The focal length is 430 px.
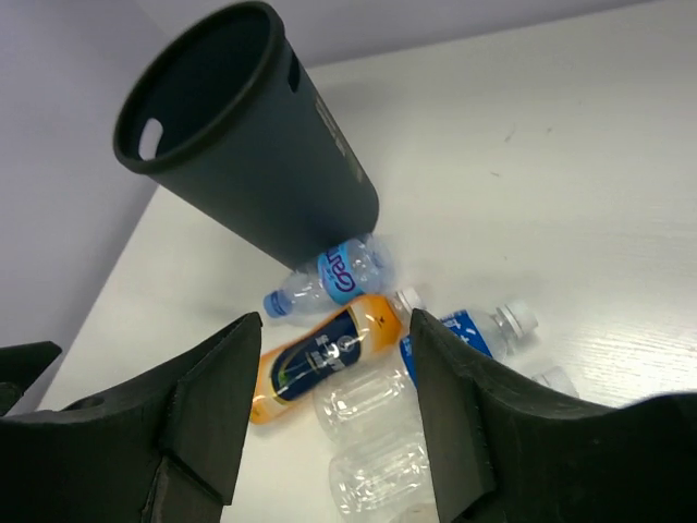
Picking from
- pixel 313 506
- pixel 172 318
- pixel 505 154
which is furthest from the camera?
pixel 172 318

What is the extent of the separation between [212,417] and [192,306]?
0.565 metres

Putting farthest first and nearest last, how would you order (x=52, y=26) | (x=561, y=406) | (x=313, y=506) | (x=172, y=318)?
(x=52, y=26) → (x=172, y=318) → (x=313, y=506) → (x=561, y=406)

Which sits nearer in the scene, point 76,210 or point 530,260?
point 530,260

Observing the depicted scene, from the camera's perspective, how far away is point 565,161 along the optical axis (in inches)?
17.73

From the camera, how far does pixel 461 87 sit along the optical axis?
0.572m

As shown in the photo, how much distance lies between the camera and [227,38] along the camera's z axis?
43.8 centimetres

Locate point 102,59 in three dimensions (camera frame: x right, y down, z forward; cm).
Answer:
(-43.8, -36.3, 75.2)

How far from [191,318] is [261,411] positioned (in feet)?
0.783

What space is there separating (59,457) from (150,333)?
0.653 meters

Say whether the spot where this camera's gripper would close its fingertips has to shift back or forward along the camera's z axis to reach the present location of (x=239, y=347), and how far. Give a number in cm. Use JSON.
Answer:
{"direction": "back", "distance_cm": 3.0}

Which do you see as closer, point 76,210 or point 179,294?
point 179,294

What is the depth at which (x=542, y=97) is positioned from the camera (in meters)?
0.502

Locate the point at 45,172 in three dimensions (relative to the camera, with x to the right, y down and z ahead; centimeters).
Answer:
(-50.3, -15.1, 70.1)

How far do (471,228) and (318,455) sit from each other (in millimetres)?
286

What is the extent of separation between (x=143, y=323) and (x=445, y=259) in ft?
1.561

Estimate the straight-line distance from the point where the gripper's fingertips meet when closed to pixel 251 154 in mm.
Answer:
249

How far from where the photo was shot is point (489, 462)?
6.7 centimetres

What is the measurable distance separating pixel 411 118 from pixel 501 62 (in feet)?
0.441

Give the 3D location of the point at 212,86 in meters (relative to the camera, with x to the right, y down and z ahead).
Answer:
(-0.151, -0.195, 0.468)

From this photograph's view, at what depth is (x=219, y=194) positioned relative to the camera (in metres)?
0.381

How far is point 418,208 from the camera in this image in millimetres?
514

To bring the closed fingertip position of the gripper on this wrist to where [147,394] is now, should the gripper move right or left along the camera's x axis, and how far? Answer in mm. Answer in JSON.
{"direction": "left", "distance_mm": 32}

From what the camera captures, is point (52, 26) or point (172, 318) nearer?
point (172, 318)

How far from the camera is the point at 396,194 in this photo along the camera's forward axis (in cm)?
53.9

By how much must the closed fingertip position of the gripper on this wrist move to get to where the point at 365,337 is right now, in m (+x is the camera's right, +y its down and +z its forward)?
(0.019, 0.049, 0.257)

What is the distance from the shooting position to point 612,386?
0.342 m
